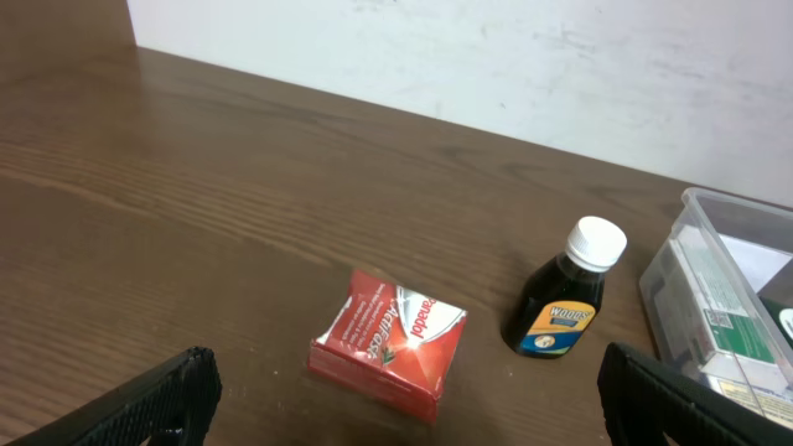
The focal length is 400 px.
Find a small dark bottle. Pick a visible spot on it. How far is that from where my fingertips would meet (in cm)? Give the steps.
Where the fingertips would meet: at (395, 366), depth ≈ 9.5 cm
Small dark bottle: at (554, 314), depth ≈ 26.6 cm
Ahead = object depth − fingertip depth = 26.6 − 9.5 = 17.1 cm
Right of the fingertips ≈ 10.4 cm
Down from the fingertips ≈ 2.6 cm
Distance = √(ahead² + right² + down²) = √(17.1² + 10.4² + 2.6²) = 20.2 cm
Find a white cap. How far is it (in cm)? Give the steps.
Location: (596, 240)
Edge pixels: (571, 232), (618, 256)
Span in pixels = √((618 − 571)² + (256 − 232)²) = 53 px
True span ≈ 3.0 cm
Distance = focal length × true span ÷ span in pixels = 400 × 3.0 ÷ 53 = 22.6 cm
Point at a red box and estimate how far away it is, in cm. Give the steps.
Location: (384, 351)
Edge pixels: (333, 321), (447, 367)
Span in pixels = √((447 − 333)² + (367 − 321)²) = 123 px
True span ≈ 7.5 cm
Distance = focal length × true span ÷ span in pixels = 400 × 7.5 ÷ 123 = 24.4 cm
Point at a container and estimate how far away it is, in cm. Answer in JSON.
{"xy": [716, 278], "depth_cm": 29.9}
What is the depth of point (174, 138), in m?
0.46
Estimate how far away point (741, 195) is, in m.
0.58
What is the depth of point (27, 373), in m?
0.23
